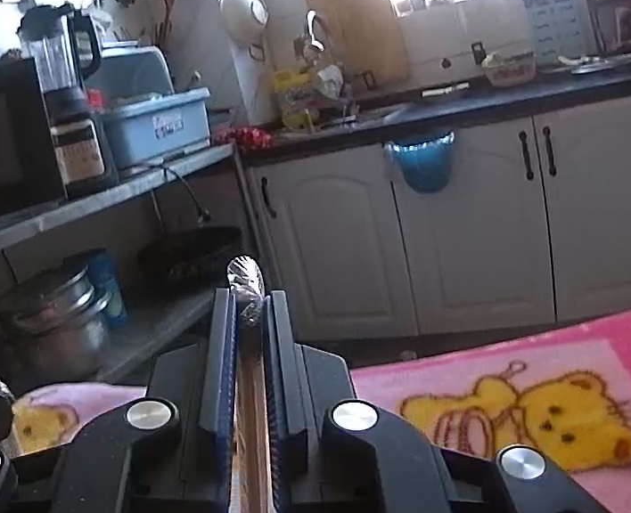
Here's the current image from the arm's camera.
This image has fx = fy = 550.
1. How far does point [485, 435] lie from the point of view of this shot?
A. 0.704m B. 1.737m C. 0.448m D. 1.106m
C
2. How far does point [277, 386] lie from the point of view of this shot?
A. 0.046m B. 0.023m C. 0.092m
C
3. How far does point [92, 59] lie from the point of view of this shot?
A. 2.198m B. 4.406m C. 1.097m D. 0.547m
C
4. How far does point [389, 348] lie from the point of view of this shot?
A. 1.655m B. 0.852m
A
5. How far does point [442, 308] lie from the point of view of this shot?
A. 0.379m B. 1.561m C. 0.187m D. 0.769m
B
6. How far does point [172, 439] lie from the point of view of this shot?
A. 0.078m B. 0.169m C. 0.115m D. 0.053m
A
